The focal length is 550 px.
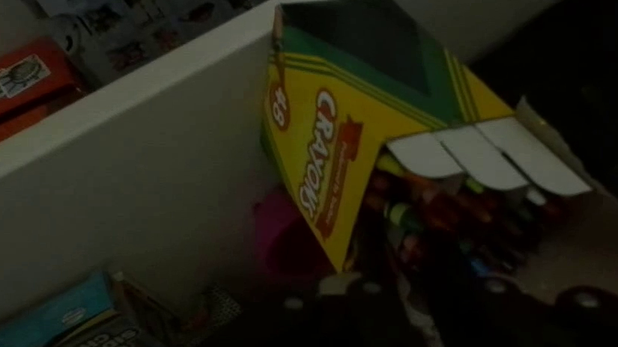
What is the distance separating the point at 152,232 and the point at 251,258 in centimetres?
7.1

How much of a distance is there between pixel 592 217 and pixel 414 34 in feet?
0.307

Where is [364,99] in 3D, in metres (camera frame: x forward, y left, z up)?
(0.185, -0.019, 0.025)

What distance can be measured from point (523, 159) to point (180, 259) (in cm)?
18.9

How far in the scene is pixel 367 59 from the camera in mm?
201

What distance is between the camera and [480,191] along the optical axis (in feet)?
0.554

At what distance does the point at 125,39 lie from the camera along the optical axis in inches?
17.19

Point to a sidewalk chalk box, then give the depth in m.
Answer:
[72,346], 0.259 m

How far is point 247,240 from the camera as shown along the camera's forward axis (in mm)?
309

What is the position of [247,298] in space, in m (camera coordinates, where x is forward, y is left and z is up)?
(0.332, 0.037, -0.077)

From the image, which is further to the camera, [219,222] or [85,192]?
[219,222]

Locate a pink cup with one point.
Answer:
(273,218)

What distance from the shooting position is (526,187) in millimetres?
168

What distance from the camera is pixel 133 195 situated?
24.9 cm

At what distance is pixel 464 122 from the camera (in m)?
0.182

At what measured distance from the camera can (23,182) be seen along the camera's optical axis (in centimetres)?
22.0

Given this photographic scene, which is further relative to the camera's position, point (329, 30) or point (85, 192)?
point (85, 192)

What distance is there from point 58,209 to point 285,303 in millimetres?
156

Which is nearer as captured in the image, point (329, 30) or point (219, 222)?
point (329, 30)
